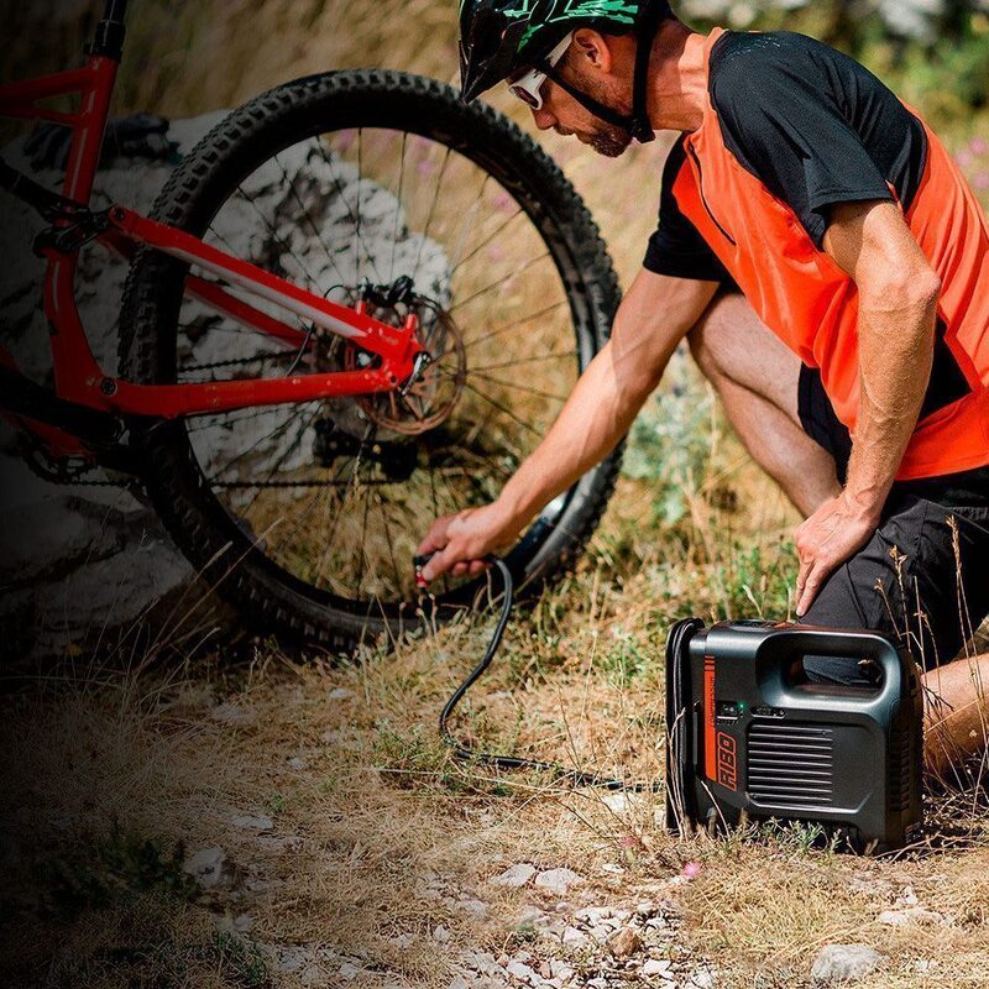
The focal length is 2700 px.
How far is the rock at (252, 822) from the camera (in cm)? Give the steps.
Opposite edges: (231, 821), (273, 824)
Real size ≈ 8.1 cm
Apparent size = √((273 − 231)² + (824 − 821)²) = 42 px
Distance = focal length × real size ÷ apparent size = 2700 × 8.1 ÷ 42 = 520.7 cm
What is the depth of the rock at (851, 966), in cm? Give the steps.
Opposite edges: (811, 967), (884, 959)
Real size ≈ 11.3 cm
Apparent size = √((884 − 811)² + (967 − 959)²) = 73 px
Distance = focal length × real size ÷ apparent size = 2700 × 11.3 ÷ 73 = 417.9 cm
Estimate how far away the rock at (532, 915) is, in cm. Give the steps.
Opposite edges: (517, 917), (545, 917)
Real size ≈ 4.7 cm
Apparent size = 545 − 517 = 28 px
Distance = focal length × real size ÷ apparent size = 2700 × 4.7 ÷ 28 = 453.2 cm
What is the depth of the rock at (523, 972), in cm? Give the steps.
Opposite edges: (506, 964), (540, 982)
Real size ≈ 6.1 cm
Apparent size = √((540 − 506)² + (982 − 964)²) = 38 px
Distance = focal length × real size ÷ apparent size = 2700 × 6.1 ÷ 38 = 433.4 cm
